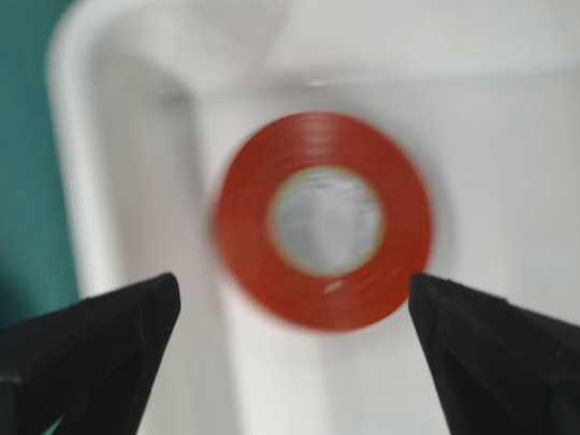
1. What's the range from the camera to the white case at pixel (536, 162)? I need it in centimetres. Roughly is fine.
Close to 26 centimetres.
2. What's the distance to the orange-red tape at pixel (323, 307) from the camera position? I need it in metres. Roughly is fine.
Its depth is about 0.23 metres.
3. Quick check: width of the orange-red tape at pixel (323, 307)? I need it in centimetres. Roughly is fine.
It's about 7 centimetres across.
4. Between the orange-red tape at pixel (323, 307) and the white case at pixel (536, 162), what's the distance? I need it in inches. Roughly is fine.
I'd say 4 inches.
